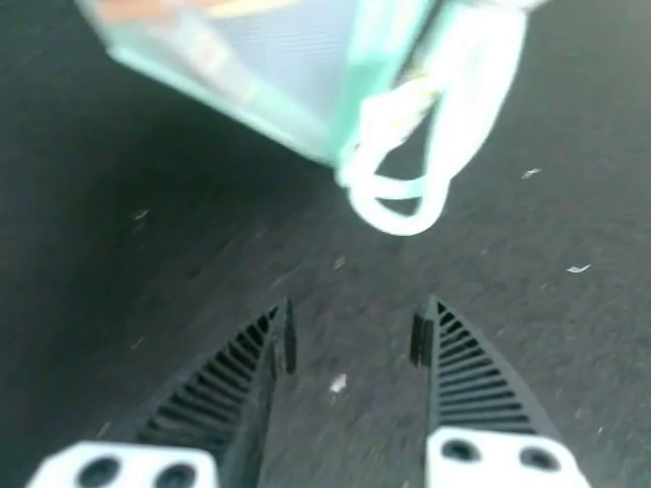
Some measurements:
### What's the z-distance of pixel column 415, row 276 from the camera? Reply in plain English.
In this image, the depth of pixel column 415, row 276 is roughly 235 millimetres.

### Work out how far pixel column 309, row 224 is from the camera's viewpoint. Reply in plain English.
The photo places pixel column 309, row 224 at a depth of 230 millimetres.

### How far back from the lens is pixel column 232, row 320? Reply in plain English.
From the look of it, pixel column 232, row 320 is 213 millimetres from the camera.

